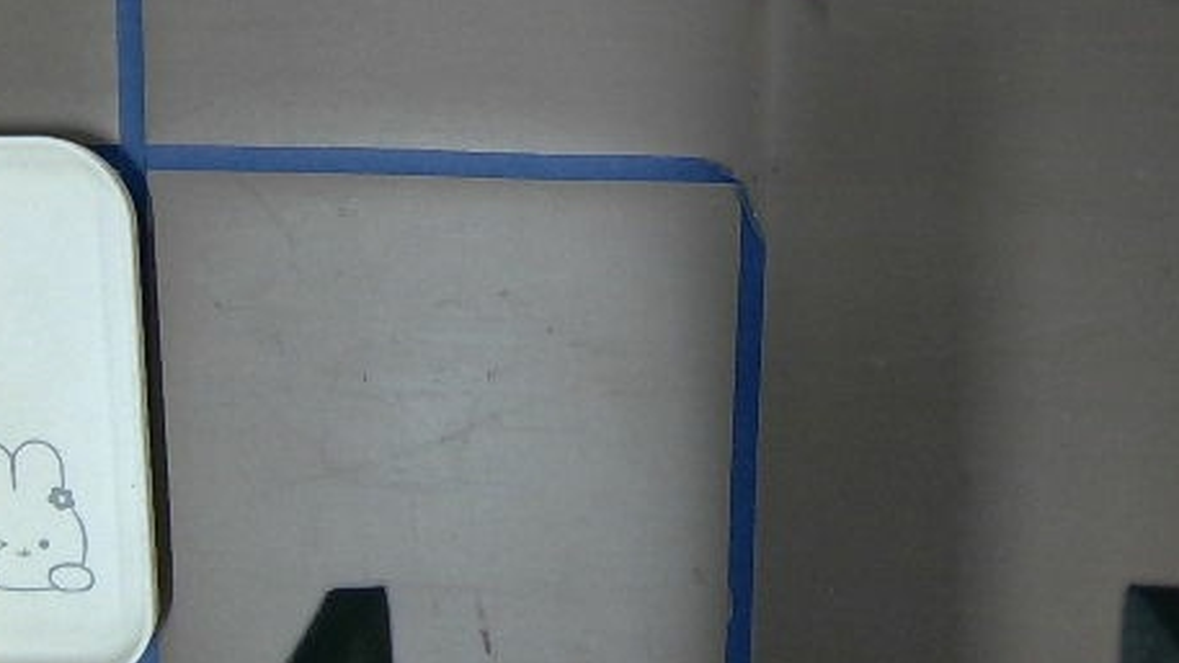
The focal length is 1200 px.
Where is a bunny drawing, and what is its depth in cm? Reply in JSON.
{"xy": [24, 543], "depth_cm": 47.9}
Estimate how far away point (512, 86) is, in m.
0.456
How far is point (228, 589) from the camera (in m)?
0.483
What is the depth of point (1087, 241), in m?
0.461
